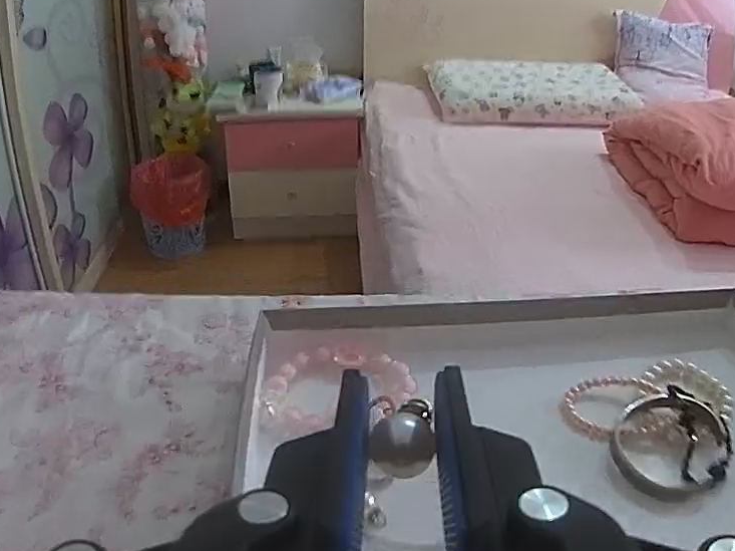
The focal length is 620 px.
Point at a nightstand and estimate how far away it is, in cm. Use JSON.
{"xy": [295, 157], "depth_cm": 195.2}
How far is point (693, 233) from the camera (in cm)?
119.2
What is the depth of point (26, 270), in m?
1.395
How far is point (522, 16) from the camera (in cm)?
208.9
